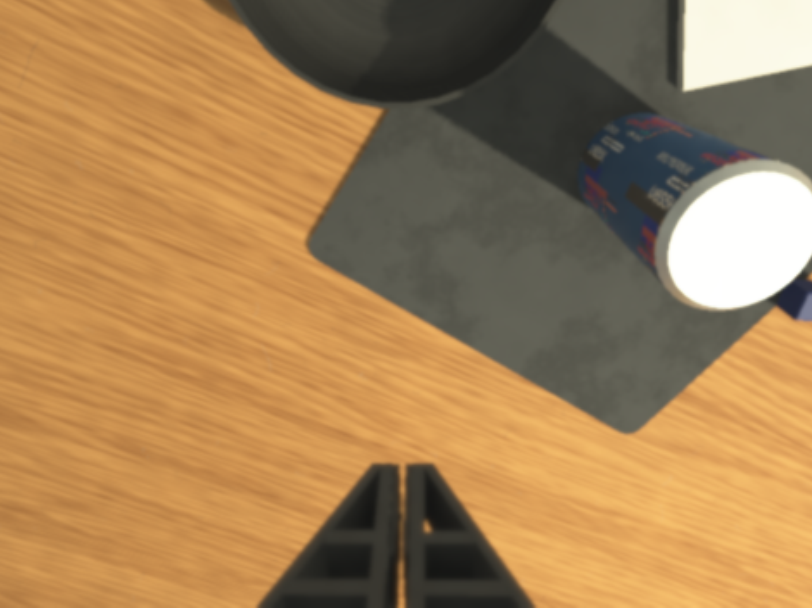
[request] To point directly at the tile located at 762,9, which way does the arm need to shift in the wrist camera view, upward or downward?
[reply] Up.
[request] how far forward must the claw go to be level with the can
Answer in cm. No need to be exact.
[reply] Approx. 13 cm.
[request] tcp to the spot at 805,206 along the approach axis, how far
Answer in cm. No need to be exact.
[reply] Approx. 13 cm.
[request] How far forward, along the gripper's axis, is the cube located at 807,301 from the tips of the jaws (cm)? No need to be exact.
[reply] Approx. 23 cm.
